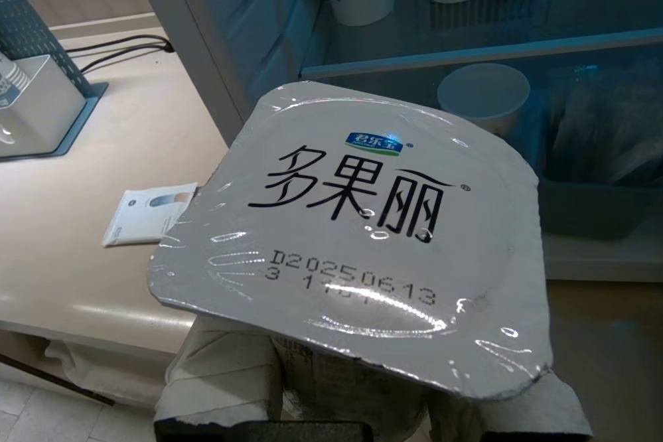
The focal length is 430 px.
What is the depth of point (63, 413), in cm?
150.1
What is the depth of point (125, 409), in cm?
143.8
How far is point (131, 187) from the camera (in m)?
0.657
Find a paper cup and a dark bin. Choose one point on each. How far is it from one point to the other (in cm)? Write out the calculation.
Paper cup: at (482, 93), depth ≈ 37.6 cm
Dark bin: at (605, 193), depth ≈ 31.4 cm
Offset in the image plane ≈ 11.4 cm
Depth offset = 37.6 - 31.4 = 6.2 cm
Distance = √(offset in the image plane² + depth offset²) = √(11.4² + 6.2²) = 13.0 cm
